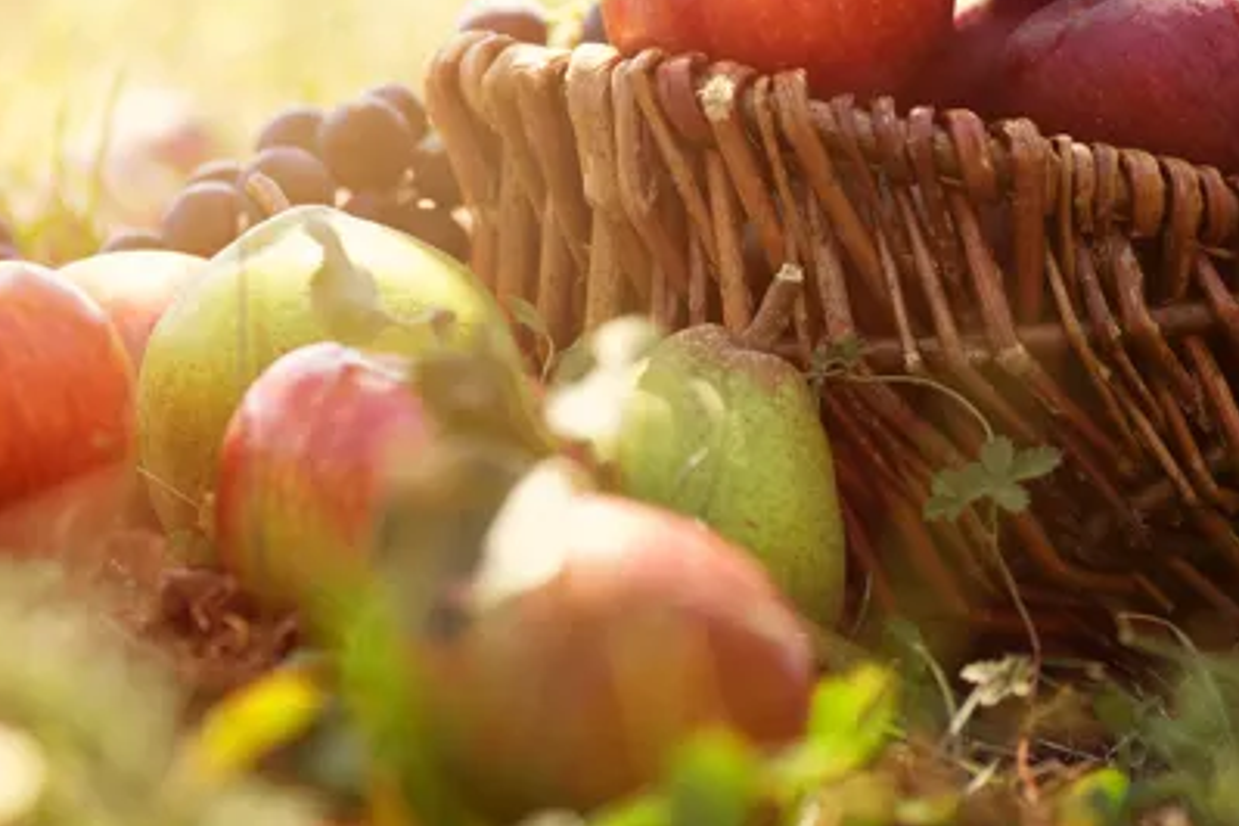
**Question:** Camera-to-grape bunch at 330,172 range in cm?
**Answer:** Around 63.2 cm

**Question:** What's the as-the-crow-flies distance from the green apple at 277,321 to the grape bunch at 330,172 in cm?
**Answer:** Around 13.0 cm

**Question:** What distance is the green apple at 277,321 from the camera at in cm?
**Answer:** Around 50.7 cm

